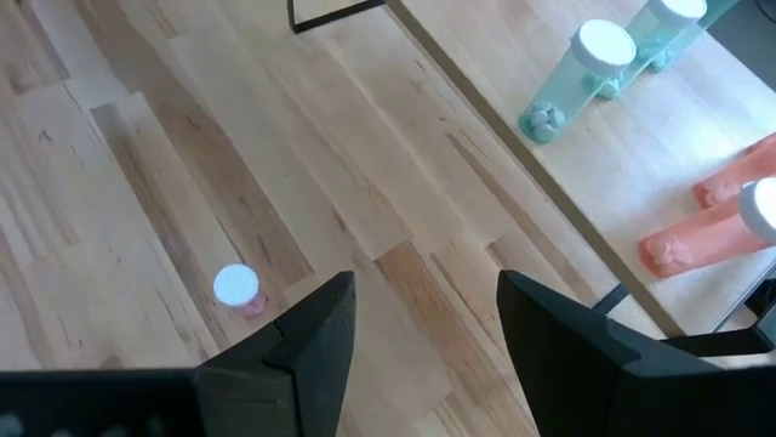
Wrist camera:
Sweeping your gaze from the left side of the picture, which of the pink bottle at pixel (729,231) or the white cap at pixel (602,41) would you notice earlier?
the white cap
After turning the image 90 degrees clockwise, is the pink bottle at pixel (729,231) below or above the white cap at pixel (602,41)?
below
